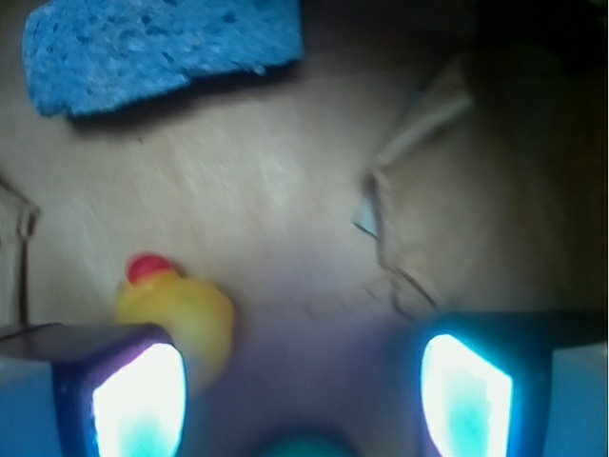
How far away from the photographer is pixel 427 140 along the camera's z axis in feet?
0.30

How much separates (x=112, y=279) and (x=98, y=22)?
6.3 centimetres

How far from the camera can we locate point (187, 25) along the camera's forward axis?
0.07m

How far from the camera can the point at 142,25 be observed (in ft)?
0.22

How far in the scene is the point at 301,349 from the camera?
0.291 ft

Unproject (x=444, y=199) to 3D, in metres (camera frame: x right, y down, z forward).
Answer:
(0.047, -0.010, 0.093)

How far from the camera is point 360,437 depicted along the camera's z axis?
0.294ft

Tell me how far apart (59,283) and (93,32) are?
6.4 centimetres

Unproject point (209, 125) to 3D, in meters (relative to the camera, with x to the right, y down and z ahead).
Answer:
(-0.022, -0.030, 0.088)

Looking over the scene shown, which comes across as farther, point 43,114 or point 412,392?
point 412,392

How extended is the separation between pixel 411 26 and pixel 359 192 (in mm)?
55

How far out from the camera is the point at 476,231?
94mm

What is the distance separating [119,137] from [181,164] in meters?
0.02

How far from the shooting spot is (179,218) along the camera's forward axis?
3.41 inches

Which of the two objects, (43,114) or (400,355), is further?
(400,355)

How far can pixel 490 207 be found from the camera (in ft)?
0.31

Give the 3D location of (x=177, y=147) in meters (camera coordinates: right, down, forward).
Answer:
(-0.031, -0.024, 0.087)

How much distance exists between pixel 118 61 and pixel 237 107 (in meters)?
0.03

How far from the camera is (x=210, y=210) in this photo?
0.288 ft
